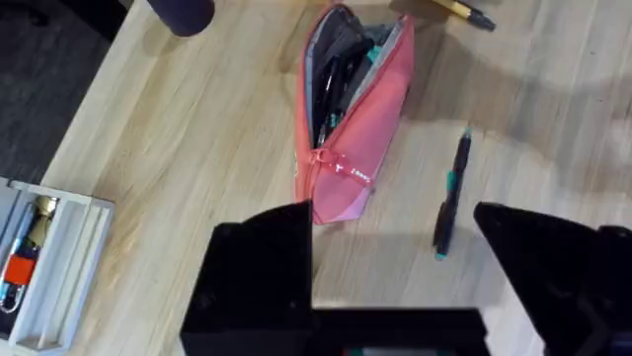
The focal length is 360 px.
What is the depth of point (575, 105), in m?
0.381
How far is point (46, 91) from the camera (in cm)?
164.4
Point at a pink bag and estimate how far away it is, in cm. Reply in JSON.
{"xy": [339, 162], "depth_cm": 32.7}
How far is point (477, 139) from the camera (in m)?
0.392
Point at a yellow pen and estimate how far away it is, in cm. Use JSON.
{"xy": [475, 16], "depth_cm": 41.7}
